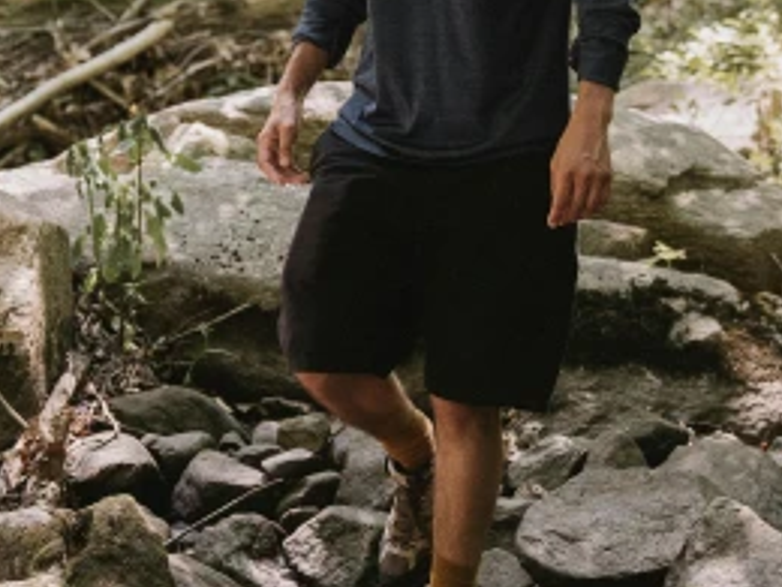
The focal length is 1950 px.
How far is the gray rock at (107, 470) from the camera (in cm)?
580.1
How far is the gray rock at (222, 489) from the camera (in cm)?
577.7
